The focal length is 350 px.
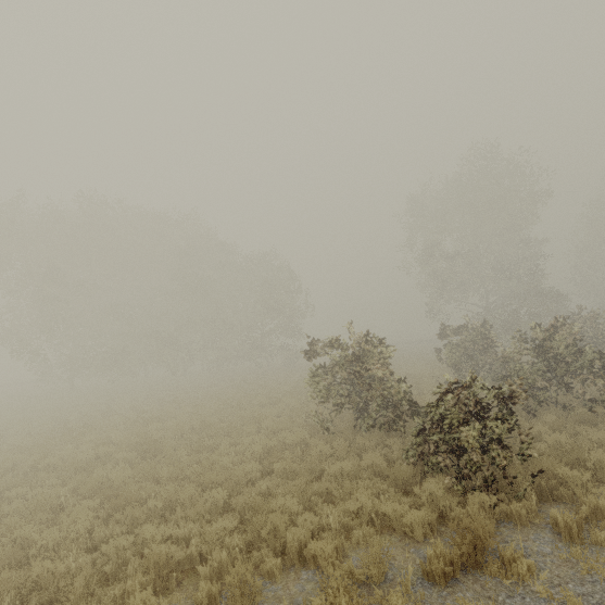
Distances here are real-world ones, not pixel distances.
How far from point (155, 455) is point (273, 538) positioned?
22.7ft

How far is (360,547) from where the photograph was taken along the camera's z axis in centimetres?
597

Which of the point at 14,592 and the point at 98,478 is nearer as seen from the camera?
the point at 14,592

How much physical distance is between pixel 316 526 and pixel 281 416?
934cm

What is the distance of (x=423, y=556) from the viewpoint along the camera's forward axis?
17.9 feet

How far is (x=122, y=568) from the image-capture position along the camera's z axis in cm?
575

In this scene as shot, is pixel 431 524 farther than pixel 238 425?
No

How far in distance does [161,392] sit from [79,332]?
11408 mm

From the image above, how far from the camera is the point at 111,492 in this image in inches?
324

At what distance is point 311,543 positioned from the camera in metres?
5.77

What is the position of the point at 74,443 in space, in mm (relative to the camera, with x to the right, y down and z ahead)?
(-8922, 5519, 12971)

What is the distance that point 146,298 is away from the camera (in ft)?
109

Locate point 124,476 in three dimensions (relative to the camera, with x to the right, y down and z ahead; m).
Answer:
(-4.98, 4.85, 9.30)

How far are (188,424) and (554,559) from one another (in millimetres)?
13161

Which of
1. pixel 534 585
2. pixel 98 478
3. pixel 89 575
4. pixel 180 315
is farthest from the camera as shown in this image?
pixel 180 315

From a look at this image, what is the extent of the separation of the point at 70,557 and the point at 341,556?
450 centimetres

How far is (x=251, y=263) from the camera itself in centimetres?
3417

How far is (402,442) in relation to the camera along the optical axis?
10.8 meters

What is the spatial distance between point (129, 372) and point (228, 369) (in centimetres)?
947

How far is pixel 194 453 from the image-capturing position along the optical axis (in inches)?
422

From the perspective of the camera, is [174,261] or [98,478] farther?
[174,261]

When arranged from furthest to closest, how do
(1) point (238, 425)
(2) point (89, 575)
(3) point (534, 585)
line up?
(1) point (238, 425) > (2) point (89, 575) > (3) point (534, 585)
